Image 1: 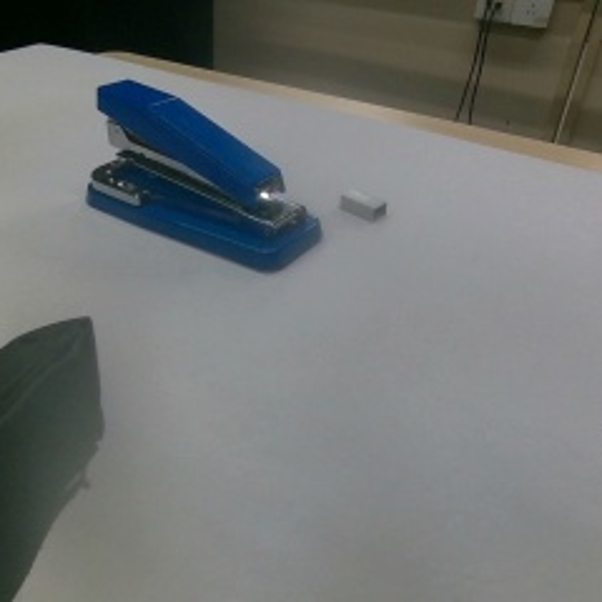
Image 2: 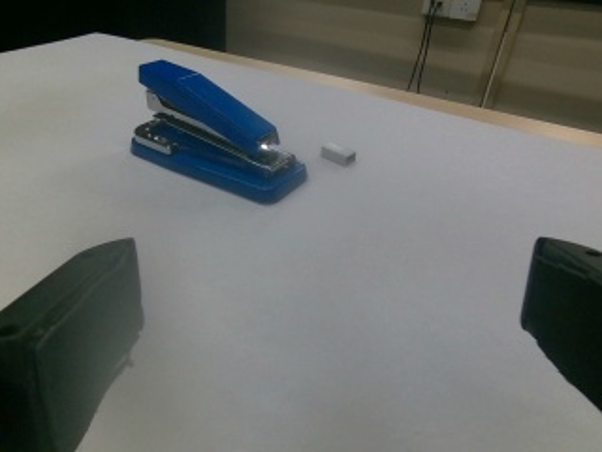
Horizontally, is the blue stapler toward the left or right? left
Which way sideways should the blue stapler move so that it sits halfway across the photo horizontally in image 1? right
